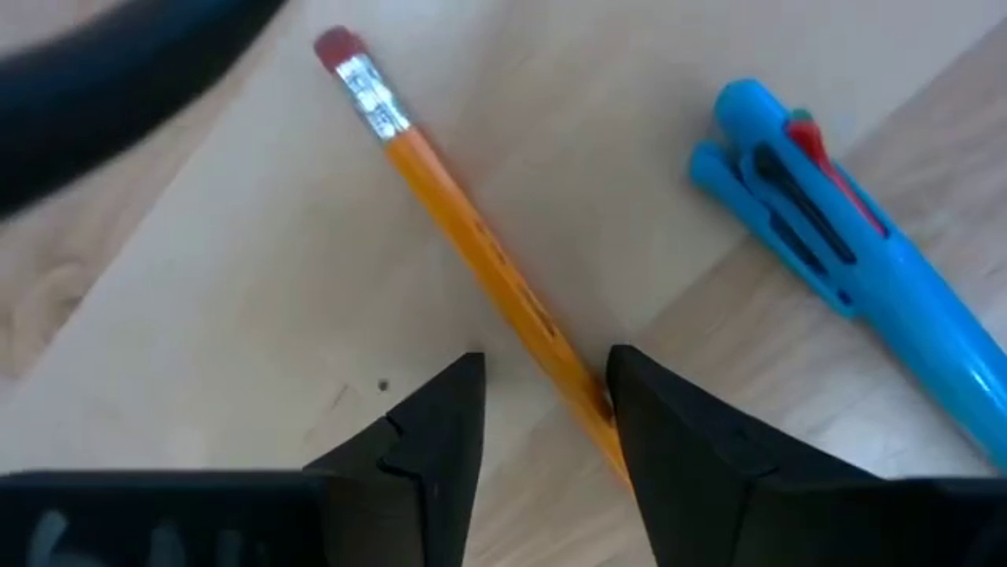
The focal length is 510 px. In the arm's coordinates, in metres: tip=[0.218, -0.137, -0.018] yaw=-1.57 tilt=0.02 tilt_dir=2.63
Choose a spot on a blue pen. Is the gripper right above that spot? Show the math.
Blue pen: pixel (850, 254)
Going straight down, the gripper lands at: (554, 377)
Gap right in the picture ≈ 0.049 m
Gap up in the picture ≈ 0.031 m
Picture right, in the arm's axes = (cos(yaw), sin(yaw)) = (cos(-1.57), sin(-1.57)) = (0.001, -1.000)
Picture up, in the arm's axes = (-sin(yaw), cos(yaw)) = (1.000, 0.001)
Move = gap right × picture right + gap up × picture up = 0.049 × (0.001, -1.000) + 0.031 × (1.000, 0.001) = (0.031, -0.049) m
New position = tip + move = (0.218, -0.137) + (0.031, -0.049) = (0.249, -0.186) m
Distance to move = √(0.031² + (-0.049)²) = 0.058 m
Lined up (within 0.02 m)? 0.058 ≥ 0.02, so no
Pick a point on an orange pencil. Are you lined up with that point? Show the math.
Orange pencil: pixel (458, 222)
Going straight down, the gripper lands at: (554, 377)
Gap right in the picture ≈ -0.019 m
Gap up in the picture ≈ 0.036 m
Picture right, in the arm's axes = (cos(yaw), sin(yaw)) = (cos(-1.57), sin(-1.57)) = (0.001, -1.000)
Picture up, in the arm's axes = (-sin(yaw), cos(yaw)) = (1.000, 0.001)
Move = gap right × picture right + gap up × picture up = -0.019 × (0.001, -1.000) + 0.036 × (1.000, 0.001) = (0.036, 0.019) m
New position = tip + move = (0.218, -0.137) + (0.036, 0.019) = (0.254, -0.118) m
Distance to move = √(0.036² + 0.019²) = 0.041 m
Lined up (within 0.02 m)? 0.041 ≥ 0.02, so no
